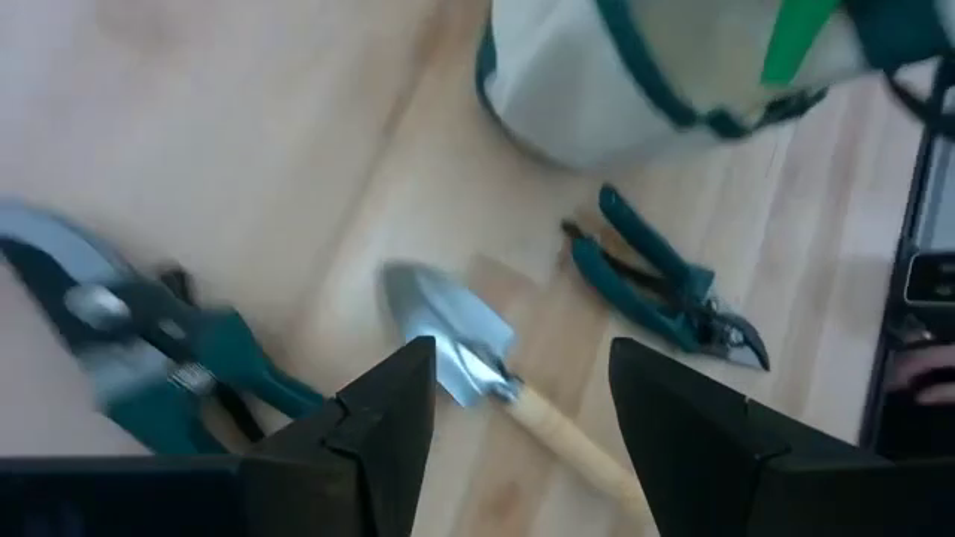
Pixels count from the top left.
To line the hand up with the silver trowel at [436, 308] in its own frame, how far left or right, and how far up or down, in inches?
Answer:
Shift 1.2in left and 1.3in down.
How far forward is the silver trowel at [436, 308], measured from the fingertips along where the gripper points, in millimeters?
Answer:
Still 100mm.
